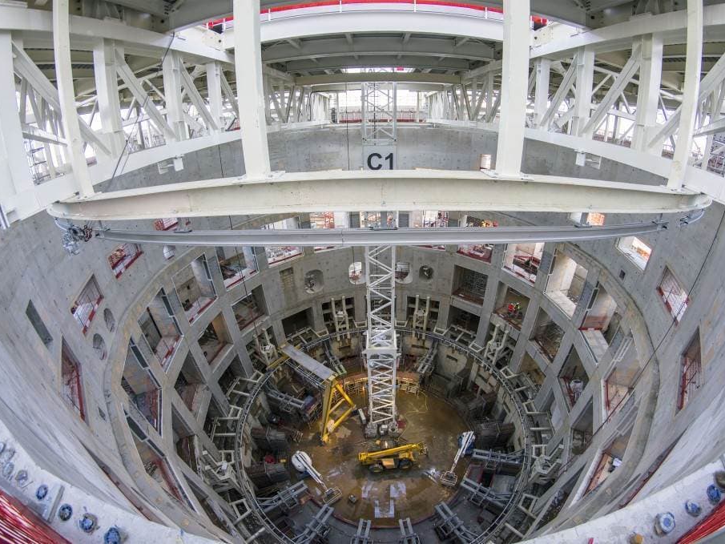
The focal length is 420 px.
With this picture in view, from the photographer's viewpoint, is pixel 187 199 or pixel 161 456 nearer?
pixel 187 199

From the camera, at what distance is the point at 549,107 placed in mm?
10244

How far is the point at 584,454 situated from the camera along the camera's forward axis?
1125 cm

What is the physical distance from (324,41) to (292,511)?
1519cm

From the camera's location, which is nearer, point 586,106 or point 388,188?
point 388,188

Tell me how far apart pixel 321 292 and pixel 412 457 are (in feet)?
27.7

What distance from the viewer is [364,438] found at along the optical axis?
17.7m

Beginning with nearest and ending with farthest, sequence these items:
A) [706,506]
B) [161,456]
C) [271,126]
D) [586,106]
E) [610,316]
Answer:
[706,506] → [586,106] → [161,456] → [610,316] → [271,126]

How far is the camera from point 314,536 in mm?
13289

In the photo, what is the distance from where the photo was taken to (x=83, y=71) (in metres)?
12.2

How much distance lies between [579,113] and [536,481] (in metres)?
11.1

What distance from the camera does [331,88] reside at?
86.6 ft

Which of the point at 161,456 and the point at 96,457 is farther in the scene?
the point at 161,456

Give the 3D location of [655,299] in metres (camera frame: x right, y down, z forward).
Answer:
(7.16, 0.66, 10.01)

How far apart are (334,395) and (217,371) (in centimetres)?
502

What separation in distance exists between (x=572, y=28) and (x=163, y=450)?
557 inches

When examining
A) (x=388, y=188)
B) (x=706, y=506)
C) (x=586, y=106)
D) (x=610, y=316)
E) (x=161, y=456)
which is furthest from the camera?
(x=610, y=316)

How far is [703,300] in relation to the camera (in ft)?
25.3

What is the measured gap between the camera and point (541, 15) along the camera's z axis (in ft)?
24.6

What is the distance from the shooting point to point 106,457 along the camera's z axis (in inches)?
281

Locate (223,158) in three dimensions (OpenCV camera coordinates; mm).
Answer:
(-4779, -3941, 14872)

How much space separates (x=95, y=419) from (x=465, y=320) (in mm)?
16910

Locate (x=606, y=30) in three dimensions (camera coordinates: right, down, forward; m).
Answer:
(4.55, -4.50, 7.71)
